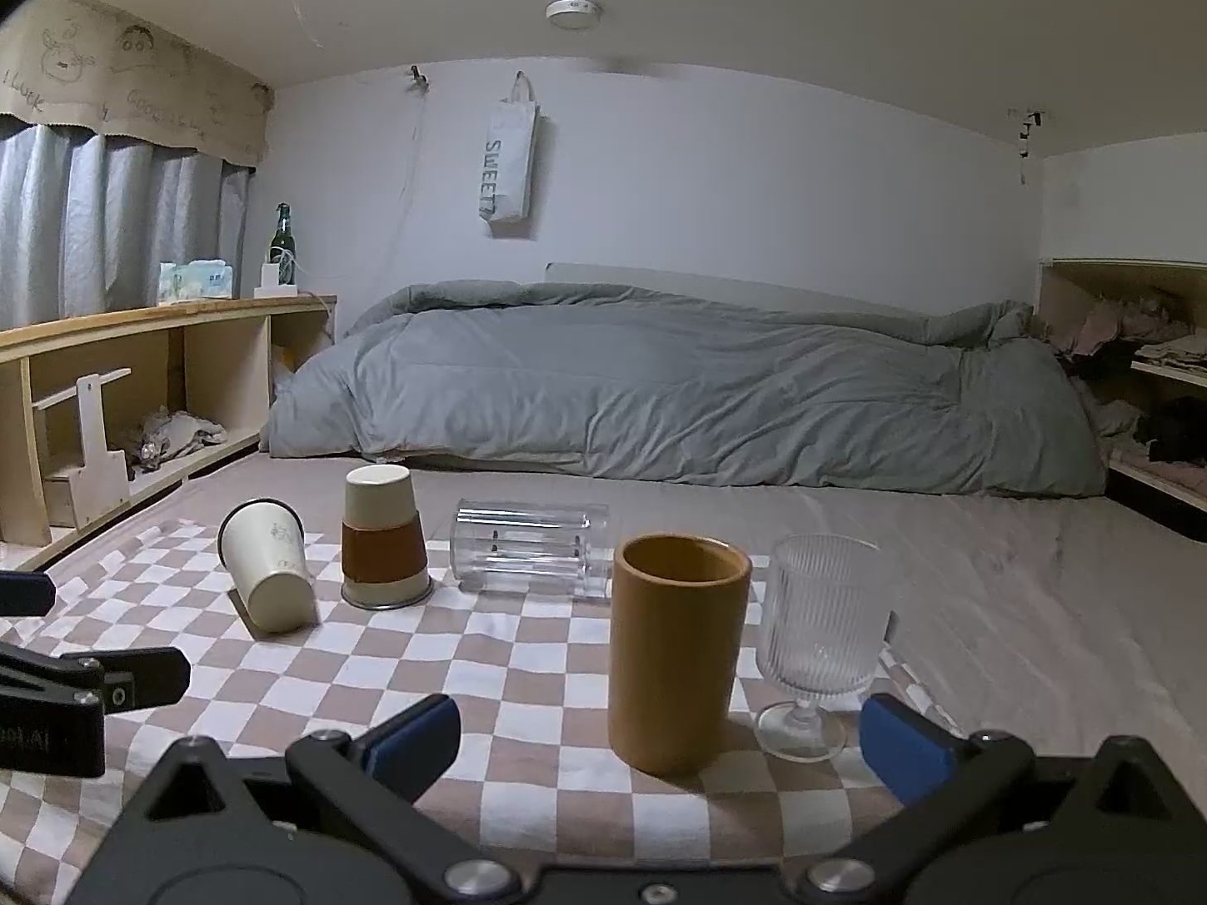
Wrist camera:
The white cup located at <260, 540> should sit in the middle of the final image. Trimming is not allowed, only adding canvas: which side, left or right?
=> left
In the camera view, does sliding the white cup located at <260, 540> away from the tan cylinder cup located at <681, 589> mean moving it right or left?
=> left
